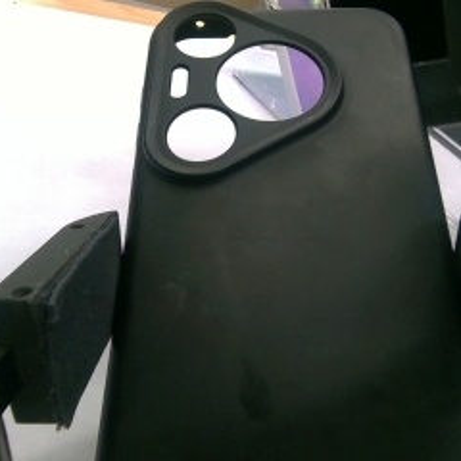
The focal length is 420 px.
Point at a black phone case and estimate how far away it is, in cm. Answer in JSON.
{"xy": [292, 356], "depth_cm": 8.4}
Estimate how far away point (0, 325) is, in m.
0.064
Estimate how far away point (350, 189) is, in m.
0.096
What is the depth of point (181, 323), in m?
0.087
